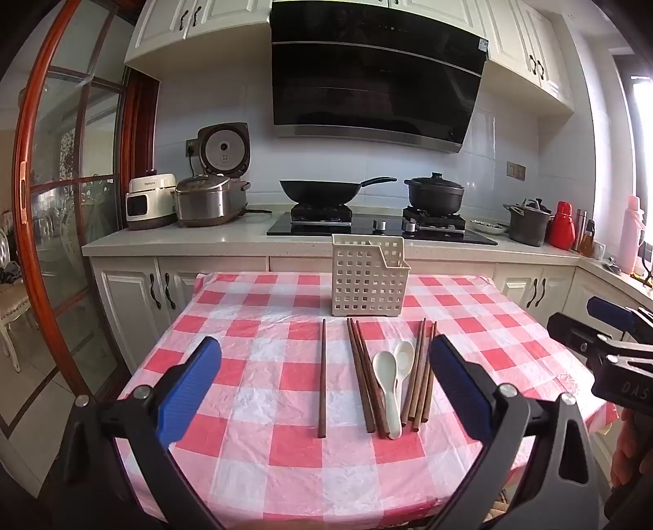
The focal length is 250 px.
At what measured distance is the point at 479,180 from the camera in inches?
46.74

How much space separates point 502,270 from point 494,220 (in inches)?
27.69

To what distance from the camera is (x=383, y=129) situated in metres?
0.992

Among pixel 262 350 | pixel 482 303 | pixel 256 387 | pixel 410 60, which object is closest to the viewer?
pixel 256 387

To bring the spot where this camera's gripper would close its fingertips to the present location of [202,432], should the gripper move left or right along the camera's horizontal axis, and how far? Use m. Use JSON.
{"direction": "left", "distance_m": 0.145}

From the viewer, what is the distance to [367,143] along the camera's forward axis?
1119 mm

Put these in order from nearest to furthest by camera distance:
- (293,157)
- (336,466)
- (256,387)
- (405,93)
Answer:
(336,466) → (256,387) → (405,93) → (293,157)

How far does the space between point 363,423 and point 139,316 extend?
89.8cm

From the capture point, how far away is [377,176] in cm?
117.8

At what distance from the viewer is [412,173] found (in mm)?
1175

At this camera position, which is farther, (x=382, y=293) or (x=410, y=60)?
(x=410, y=60)

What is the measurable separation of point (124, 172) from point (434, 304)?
150.3cm

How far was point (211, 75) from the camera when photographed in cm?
93.6

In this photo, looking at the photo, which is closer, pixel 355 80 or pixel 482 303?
pixel 482 303

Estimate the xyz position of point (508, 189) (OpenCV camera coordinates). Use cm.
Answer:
(112.8, -48.7, 119.8)

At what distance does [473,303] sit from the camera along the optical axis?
54.6cm

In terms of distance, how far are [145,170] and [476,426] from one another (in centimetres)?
154.7

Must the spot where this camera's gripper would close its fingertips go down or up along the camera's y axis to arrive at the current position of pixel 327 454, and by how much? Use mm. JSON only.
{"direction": "down", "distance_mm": 166}

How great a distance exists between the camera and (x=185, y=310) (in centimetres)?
48.1

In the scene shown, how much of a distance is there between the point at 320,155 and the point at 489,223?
91.3 cm

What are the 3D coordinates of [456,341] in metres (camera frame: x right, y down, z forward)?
(0.241, 0.135, 0.405)

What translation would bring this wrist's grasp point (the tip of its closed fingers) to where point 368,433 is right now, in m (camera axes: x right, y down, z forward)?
(0.050, 0.157, 0.112)

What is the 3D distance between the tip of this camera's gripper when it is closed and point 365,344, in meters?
0.286

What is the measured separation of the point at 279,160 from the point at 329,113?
344mm

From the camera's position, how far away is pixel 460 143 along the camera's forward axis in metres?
1.006

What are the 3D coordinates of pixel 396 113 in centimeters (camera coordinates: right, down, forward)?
(31.2, -68.3, 92.5)

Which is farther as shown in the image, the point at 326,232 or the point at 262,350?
the point at 326,232
